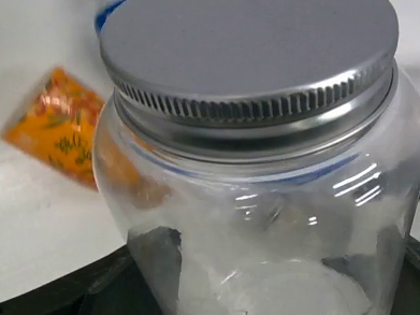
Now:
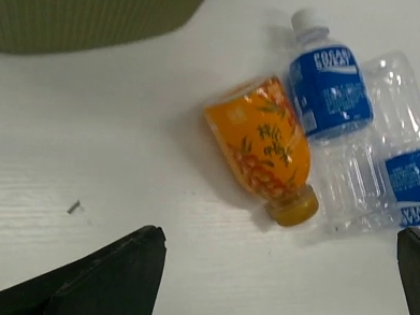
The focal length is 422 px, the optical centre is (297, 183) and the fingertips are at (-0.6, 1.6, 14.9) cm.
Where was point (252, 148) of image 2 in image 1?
[64, 164]
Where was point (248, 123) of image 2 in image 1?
[43, 144]
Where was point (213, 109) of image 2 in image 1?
[6, 135]
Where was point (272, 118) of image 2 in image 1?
[66, 130]
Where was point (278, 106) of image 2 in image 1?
[67, 114]
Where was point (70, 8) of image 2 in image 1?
out of view
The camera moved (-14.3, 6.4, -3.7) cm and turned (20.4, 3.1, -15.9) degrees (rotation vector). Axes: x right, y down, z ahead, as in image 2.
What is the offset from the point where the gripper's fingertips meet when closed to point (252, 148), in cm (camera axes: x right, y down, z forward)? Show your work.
In image 1: (64, 164)
Lens distortion: small
With the camera's turn undone = (64, 164) rotated by (-20.4, -3.1, 15.9) degrees = (22, 246)
Disparity in x = 22 − 252 = -230 px
Pixels from centre = 22 − 297 = -275 px
Depth = (focal length × move right − pixels from centre × move ahead) ÷ disparity = (422 × (-14.3) − (-275) × (-3.7)) ÷ (-230) = (-6034.6 − 1017.5) ÷ (-230) = -7052.1 ÷ (-230) = 30.7 cm
Right of the camera = (x − centre x) × depth ÷ focal length = (252 − 297) × 30.7 ÷ 422 = -3.3 cm
Down from the camera = (y − centre y) × depth ÷ focal length = (148 − 183) × 30.7 ÷ 422 = -2.5 cm
From the fingertips = (right, down, depth) − fingertips = (-3.3, -2.5, 30.7) − (-0.6, 1.6, 14.9) = (-2.7, -4.1, 15.8) cm
Would the fingertips close on that exact spot? no
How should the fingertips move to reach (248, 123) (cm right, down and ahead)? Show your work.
In image 1: (43, 144)
Lens distortion: small
With the camera's turn undone = (43, 144) rotated by (-20.4, -3.1, 15.9) degrees = (11, 221)
Disparity in x = 11 − 248 = -237 px
Pixels from centre = 11 − 297 = -286 px
Depth = (focal length × move right − pixels from centre × move ahead) ÷ disparity = (422 × (-14.3) − (-286) × (-3.7)) ÷ (-237) = (-6034.6 − 1058.2) ÷ (-237) = -7092.8 ÷ (-237) = 29.9 cm
Right of the camera = (x − centre x) × depth ÷ focal length = (248 − 297) × 29.9 ÷ 422 = -3.5 cm
Down from the camera = (y − centre y) × depth ÷ focal length = (123 − 183) × 29.9 ÷ 422 = -4.3 cm
From the fingertips = (right, down, depth) − fingertips = (-3.5, -4.3, 29.9) − (-0.6, 1.6, 14.9) = (-2.9, -5.9, 15.0) cm
Would the fingertips close on that exact spot? no
